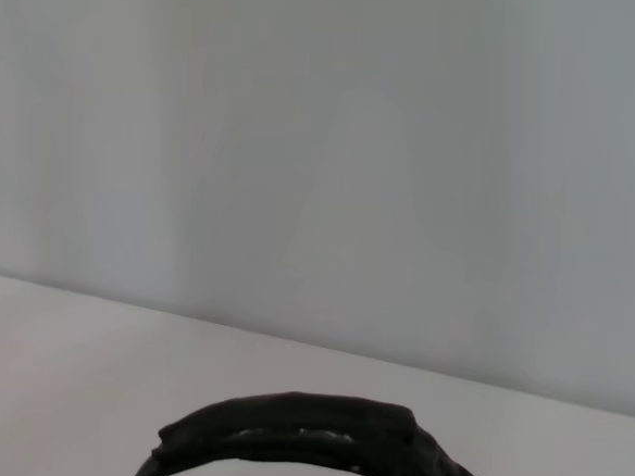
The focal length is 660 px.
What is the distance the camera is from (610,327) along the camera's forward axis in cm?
40.7

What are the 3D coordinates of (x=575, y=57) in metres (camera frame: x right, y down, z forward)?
(0.141, -0.099, 0.363)

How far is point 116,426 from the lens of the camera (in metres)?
0.429

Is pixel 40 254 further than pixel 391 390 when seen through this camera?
Yes

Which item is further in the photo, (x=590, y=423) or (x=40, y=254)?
(x=40, y=254)

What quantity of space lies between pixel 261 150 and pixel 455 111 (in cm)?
15.0

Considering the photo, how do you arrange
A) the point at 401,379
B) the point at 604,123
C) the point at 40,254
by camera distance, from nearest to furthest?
the point at 604,123, the point at 401,379, the point at 40,254

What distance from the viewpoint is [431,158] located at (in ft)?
1.393

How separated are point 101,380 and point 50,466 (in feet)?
0.316

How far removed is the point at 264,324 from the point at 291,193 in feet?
0.401

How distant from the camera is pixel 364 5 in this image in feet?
1.350

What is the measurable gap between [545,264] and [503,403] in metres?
0.094

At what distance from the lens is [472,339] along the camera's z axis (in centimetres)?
45.6

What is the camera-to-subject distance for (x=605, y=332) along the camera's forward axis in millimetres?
410

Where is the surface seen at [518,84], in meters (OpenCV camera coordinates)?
(0.116, -0.089, 0.383)

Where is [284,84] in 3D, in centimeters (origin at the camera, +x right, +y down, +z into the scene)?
(-2.3, -10.7, 45.8)

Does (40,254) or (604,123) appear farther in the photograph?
(40,254)

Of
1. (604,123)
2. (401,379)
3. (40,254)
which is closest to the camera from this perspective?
(604,123)

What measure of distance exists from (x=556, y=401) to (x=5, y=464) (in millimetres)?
344

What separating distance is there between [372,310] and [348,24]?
0.662 feet

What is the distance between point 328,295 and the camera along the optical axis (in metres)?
0.503

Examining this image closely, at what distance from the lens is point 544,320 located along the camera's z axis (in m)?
0.426

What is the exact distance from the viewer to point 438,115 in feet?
1.354
